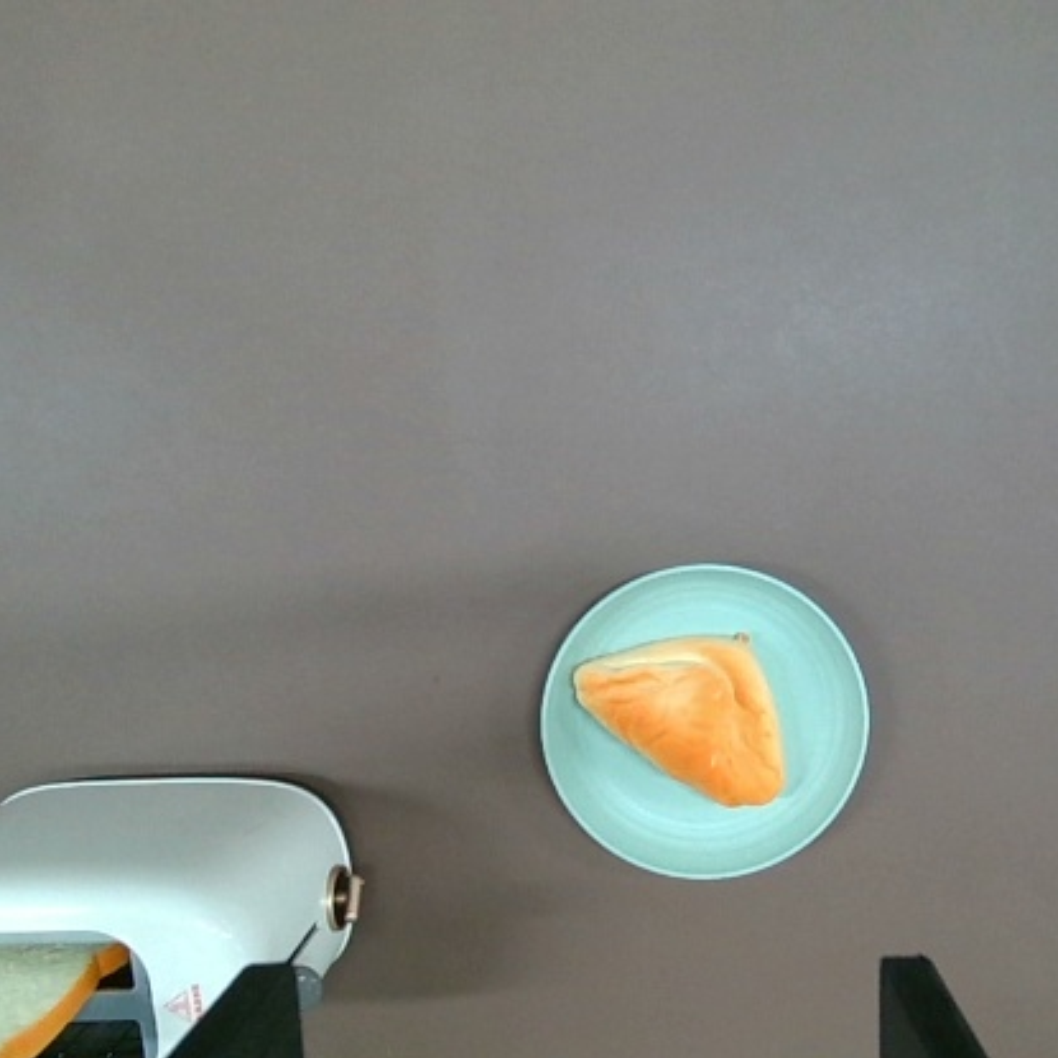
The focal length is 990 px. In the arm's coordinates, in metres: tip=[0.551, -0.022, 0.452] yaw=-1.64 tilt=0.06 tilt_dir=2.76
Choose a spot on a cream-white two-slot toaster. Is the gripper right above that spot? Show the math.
Cream-white two-slot toaster: pixel (113, 880)
Where the gripper would land: (661, 568)
Offset right in the image ≈ -0.273 m
Offset up in the image ≈ -0.131 m
Image right, in the arm's axes = (cos(yaw), sin(yaw)) = (cos(-1.64), sin(-1.64)) = (-0.069, -0.998)
Image up, in the arm's axes = (-sin(yaw), cos(yaw)) = (0.998, -0.069)
Move = offset right × image right + offset up × image up = -0.273 × (-0.069, -0.998) + (-0.131) × (0.998, -0.069) = (-0.112, 0.281) m
New position = tip + move = (0.551, -0.022) + (-0.112, 0.281) = (0.439, 0.259) m
Distance to move = √((-0.112)² + 0.281²) = 0.302 m
Lined up (within 0.02 m)? 0.302 ≥ 0.02, so no
